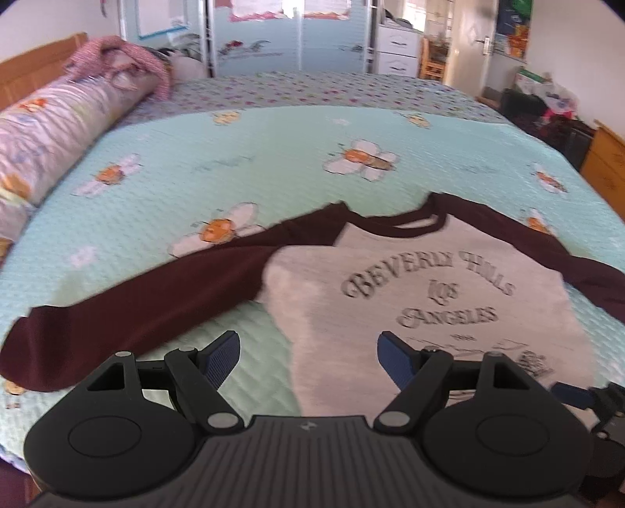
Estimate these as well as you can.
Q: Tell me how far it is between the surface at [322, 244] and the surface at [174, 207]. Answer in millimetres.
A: 266 mm.
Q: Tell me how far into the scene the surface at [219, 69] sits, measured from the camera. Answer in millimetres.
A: 1862 mm.
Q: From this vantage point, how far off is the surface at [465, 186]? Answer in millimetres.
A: 505 mm.
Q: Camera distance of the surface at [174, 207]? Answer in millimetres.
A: 446 mm.
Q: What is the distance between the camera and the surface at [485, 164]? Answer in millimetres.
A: 595 mm.
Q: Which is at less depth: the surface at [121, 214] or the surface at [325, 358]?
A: The surface at [325, 358].
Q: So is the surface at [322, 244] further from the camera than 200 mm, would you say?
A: Yes.
